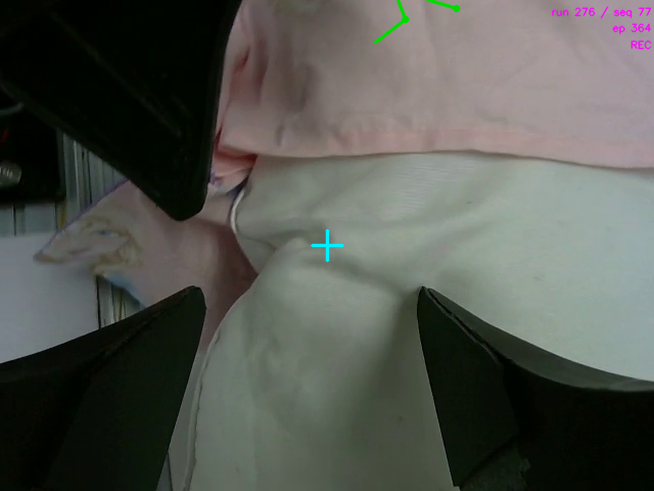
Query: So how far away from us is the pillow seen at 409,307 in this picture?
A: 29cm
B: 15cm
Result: B
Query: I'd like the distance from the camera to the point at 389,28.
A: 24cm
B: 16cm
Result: B
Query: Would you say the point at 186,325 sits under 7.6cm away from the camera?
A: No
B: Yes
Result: A
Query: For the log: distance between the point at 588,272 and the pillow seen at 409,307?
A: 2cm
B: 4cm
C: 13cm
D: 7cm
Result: D
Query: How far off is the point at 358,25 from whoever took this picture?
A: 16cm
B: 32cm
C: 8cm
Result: A
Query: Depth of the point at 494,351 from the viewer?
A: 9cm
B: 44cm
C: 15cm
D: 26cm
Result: A
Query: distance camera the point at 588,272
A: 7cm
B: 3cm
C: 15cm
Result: C
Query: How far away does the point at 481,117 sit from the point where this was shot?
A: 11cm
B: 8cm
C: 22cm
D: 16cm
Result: D
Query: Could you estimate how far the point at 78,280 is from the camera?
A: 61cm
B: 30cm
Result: B
